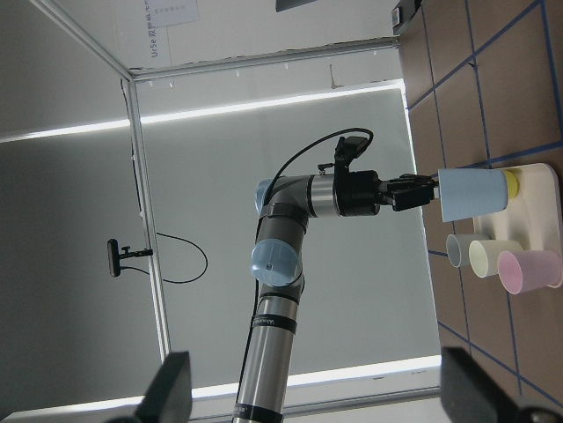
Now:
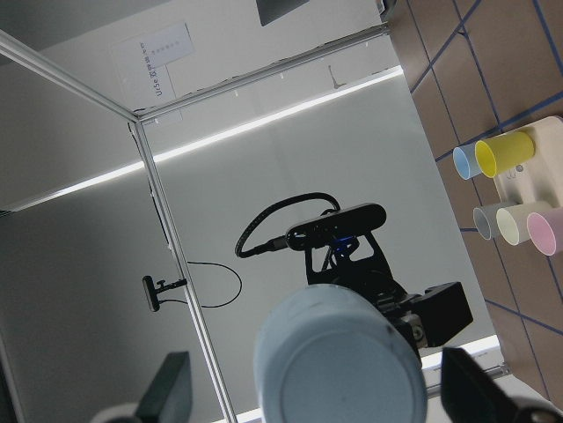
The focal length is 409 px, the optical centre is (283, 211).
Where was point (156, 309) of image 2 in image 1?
[116, 275]
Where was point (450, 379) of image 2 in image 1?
on the gripper
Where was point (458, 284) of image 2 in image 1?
moved
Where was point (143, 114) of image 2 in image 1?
[139, 73]
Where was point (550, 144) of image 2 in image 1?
[534, 189]
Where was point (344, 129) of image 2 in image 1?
[334, 130]
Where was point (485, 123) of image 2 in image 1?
[475, 156]
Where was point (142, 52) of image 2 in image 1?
[145, 8]
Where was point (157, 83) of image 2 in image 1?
[154, 43]
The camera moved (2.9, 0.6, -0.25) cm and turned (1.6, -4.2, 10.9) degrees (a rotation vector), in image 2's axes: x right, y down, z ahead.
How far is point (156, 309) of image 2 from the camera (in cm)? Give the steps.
Same point in image 1: (116, 275)
Lens distortion: small
Without the rotation = (116, 275) rotated by (-1.6, 4.2, -10.9) degrees = (165, 312)
Disparity in x = 165 − 156 = 9 px, too small to triangulate
Estimated depth ≈ 134.6 cm
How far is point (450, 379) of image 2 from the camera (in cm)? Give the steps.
Same point in image 1: it moves with the camera, so can't triangulate
Estimated depth ≈ 13.7 cm
